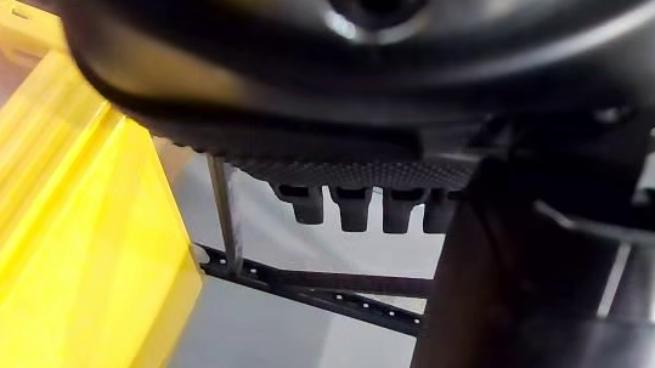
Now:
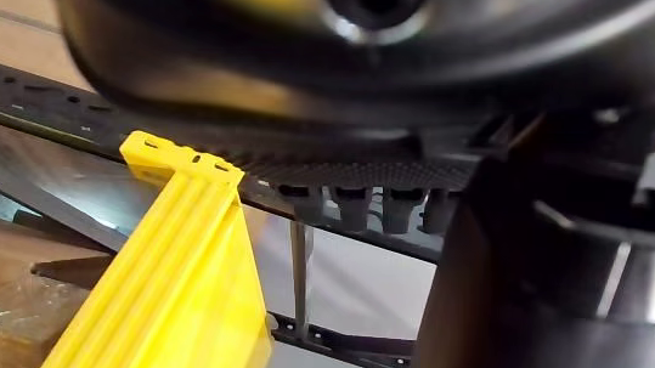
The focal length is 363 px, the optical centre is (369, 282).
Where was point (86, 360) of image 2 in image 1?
out of view
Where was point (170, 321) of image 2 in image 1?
[41, 230]
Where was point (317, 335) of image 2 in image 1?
[253, 270]
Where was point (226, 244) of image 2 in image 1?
[114, 147]
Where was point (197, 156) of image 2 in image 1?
hidden
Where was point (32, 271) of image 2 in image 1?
out of view
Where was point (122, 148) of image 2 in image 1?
out of view
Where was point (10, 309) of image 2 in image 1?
out of view
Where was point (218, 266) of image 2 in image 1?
[104, 173]
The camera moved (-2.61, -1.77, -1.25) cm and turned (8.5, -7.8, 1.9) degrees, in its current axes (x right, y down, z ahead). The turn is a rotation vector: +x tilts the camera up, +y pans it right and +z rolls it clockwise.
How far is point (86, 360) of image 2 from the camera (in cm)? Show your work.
In image 1: out of view, so can't triangulate
Estimated depth ≈ 22.0 cm
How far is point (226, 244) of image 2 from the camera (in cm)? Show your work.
In image 1: (114, 147)
Lens distortion: small
Without the rotation = (114, 147) rotated by (-8.5, 7.8, -1.9) degrees = (187, 220)
Shift in x = 187 - 226 = -39 px
Pixels from centre = 187 - 369 = -182 px
Depth = (focal length · move right - pixels from centre · move ahead) / shift = (363 · (-2.61) - (-182) · (-1.25)) / (-39) = (-947.43 - 227.5) / (-39) = -1174.93 / (-39) = 30.1 cm
